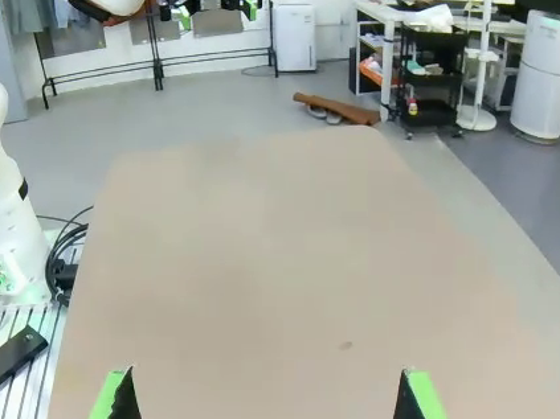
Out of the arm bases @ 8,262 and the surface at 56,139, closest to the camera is the arm bases @ 8,262.
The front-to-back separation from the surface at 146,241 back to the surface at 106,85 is 3.3 m.
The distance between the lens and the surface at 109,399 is 0.1 m.
